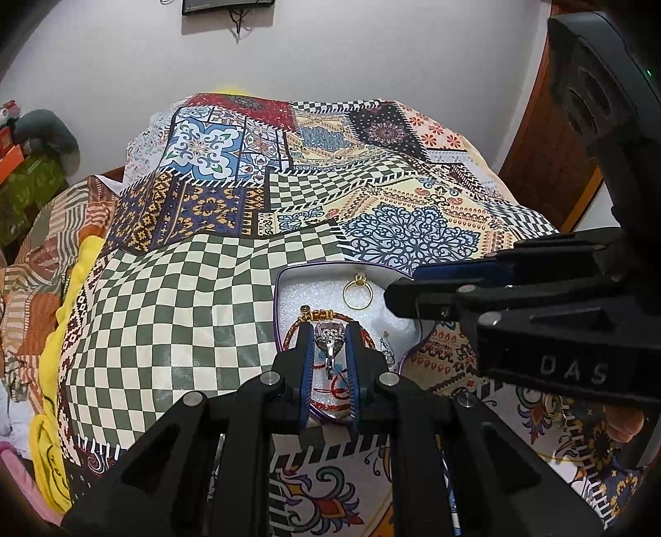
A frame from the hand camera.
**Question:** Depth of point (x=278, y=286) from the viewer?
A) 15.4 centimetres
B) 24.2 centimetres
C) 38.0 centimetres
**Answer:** A

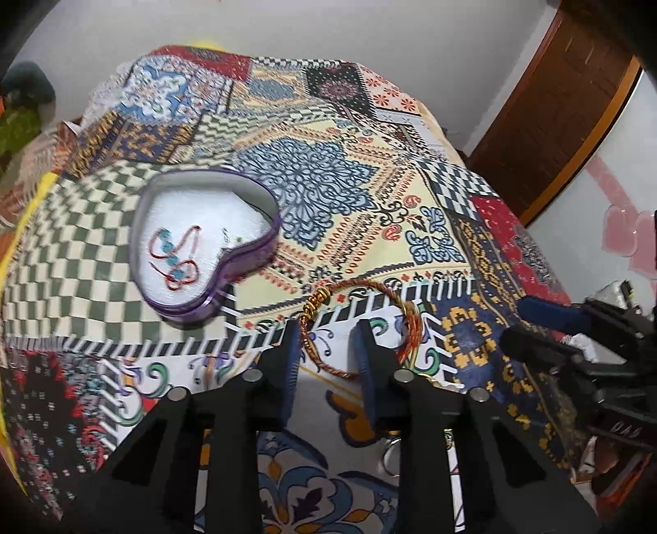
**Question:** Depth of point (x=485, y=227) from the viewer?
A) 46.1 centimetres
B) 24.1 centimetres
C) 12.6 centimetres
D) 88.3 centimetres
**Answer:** B

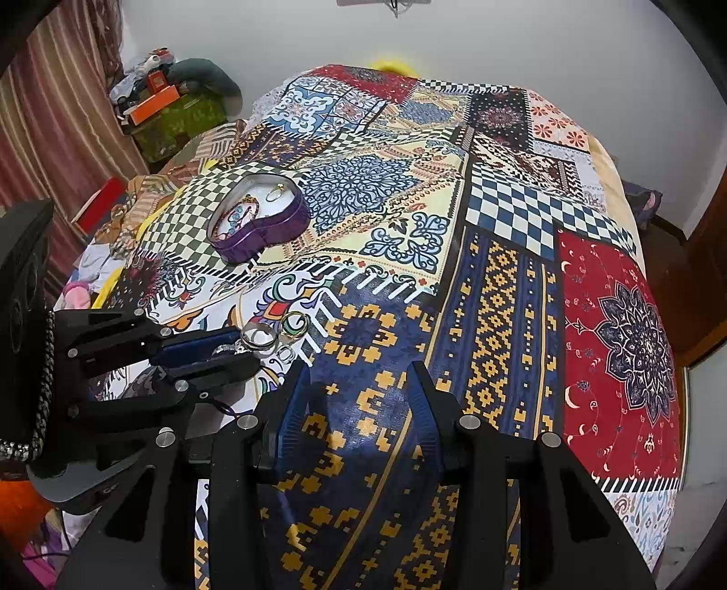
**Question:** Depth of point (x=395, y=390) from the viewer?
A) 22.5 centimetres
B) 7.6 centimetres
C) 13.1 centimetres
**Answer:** C

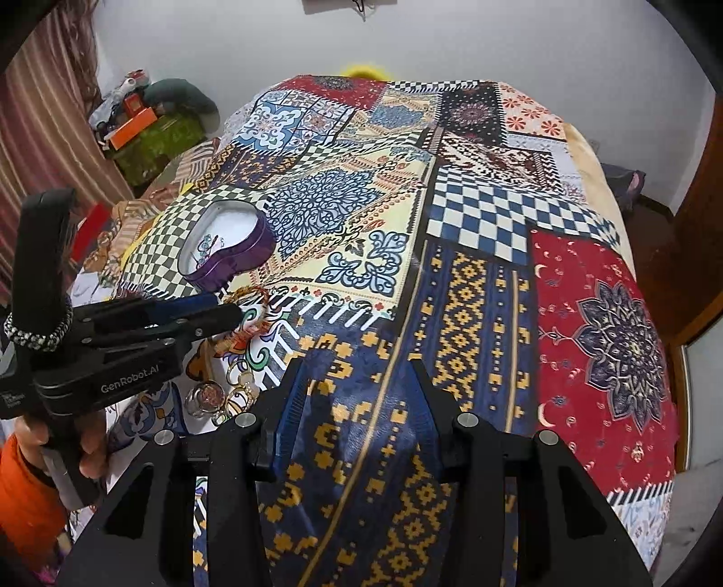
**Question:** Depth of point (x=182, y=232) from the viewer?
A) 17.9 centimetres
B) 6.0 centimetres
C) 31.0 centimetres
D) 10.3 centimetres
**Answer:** C

